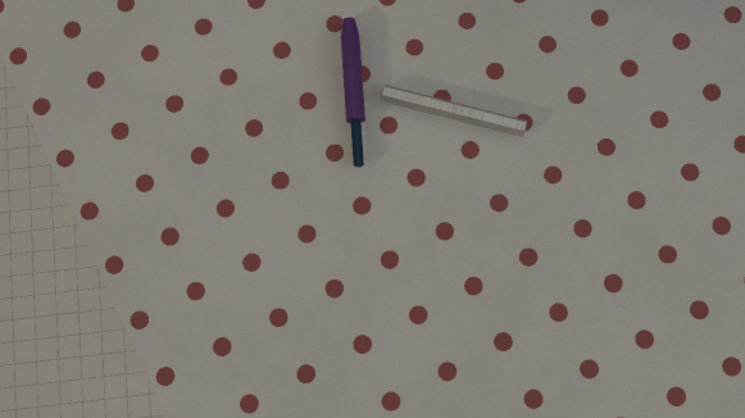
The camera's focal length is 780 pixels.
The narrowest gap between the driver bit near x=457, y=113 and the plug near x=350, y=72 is 0.6 cm.
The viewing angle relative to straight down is 11°.
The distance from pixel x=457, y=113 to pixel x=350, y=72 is 4.4 cm.
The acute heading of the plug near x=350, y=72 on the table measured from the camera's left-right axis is 86°.
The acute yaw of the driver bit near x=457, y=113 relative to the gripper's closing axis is 15°.
